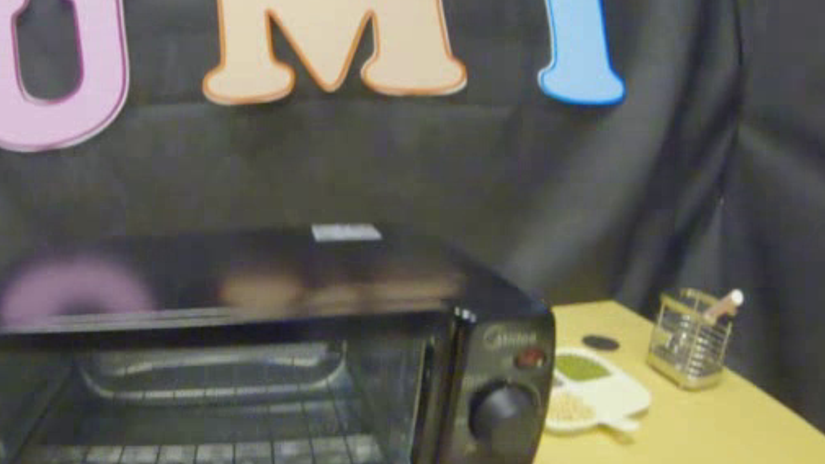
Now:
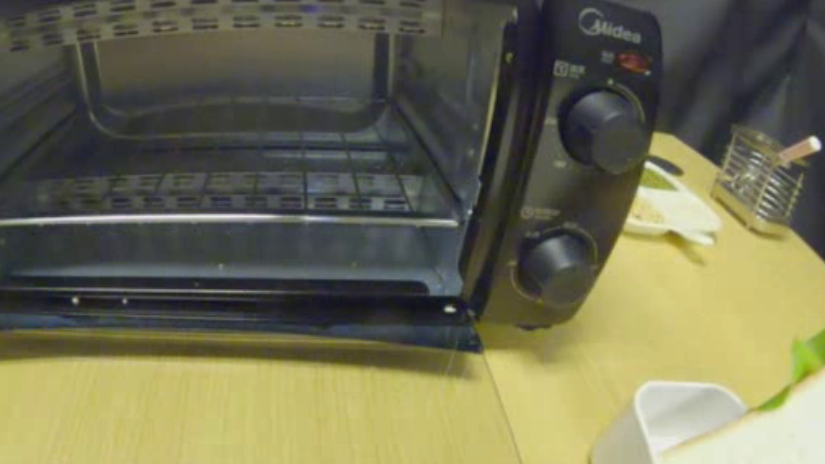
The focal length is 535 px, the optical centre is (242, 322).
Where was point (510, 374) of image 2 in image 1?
out of view
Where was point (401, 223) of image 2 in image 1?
out of view
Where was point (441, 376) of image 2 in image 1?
out of view
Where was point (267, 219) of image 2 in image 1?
out of view
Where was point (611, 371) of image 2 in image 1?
out of view
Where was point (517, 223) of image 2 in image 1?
out of view
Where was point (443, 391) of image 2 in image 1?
out of view
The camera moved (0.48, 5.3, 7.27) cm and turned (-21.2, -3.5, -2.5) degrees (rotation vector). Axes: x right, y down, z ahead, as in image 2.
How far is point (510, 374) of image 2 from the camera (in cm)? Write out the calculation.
Same point in image 1: out of view, so can't triangulate
Depth: about 23.7 cm
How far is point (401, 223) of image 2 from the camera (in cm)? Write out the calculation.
Same point in image 1: out of view, so can't triangulate
Depth: about 22.8 cm
